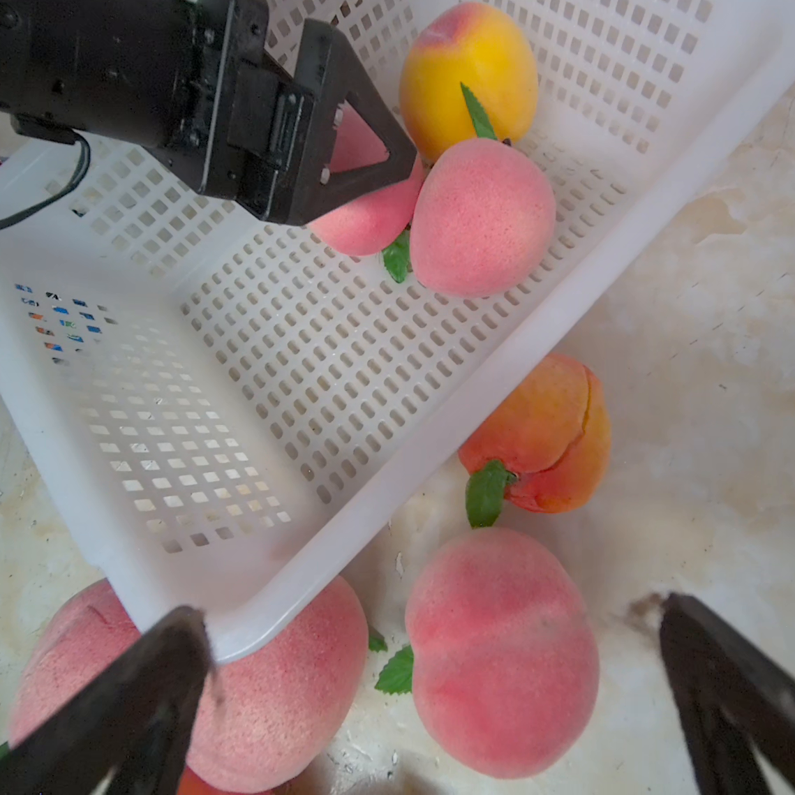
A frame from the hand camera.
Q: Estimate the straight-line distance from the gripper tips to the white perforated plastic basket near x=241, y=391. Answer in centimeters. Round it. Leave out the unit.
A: 23
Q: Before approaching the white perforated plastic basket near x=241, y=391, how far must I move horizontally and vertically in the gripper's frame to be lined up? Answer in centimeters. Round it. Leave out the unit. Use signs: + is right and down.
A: (-12, 6)
